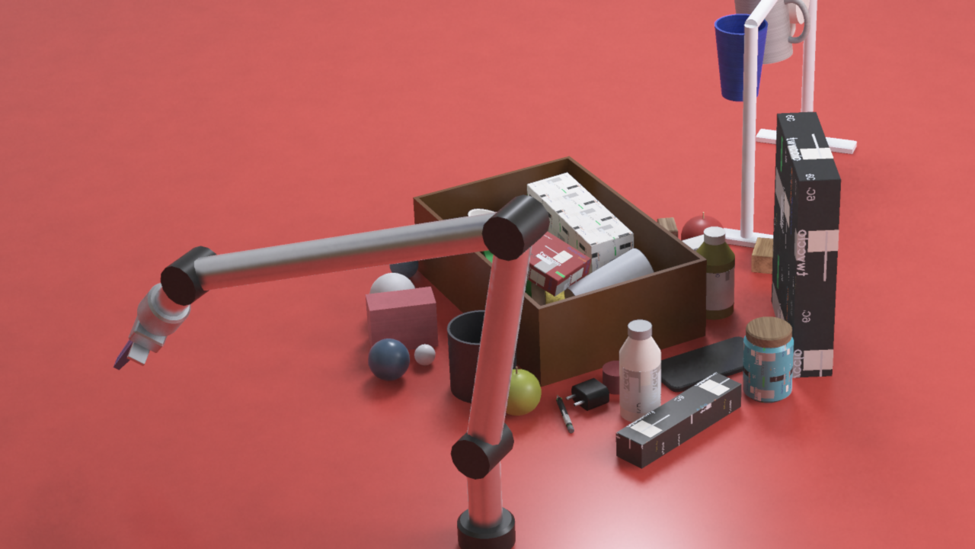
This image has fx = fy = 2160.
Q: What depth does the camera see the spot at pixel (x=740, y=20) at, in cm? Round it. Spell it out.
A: Three hundred fifteen centimetres
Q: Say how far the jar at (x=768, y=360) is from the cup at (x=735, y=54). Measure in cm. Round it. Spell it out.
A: Fifty-two centimetres
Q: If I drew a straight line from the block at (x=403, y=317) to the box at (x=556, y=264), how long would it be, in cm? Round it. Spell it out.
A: Twenty-two centimetres
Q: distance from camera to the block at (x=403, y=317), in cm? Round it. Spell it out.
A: Two hundred ninety-seven centimetres
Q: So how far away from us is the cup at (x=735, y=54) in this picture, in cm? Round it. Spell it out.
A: Three hundred ten centimetres
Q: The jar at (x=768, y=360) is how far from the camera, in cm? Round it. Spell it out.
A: Two hundred eighty centimetres
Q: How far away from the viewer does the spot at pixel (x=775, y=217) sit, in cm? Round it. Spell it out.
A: Two hundred ninety-nine centimetres
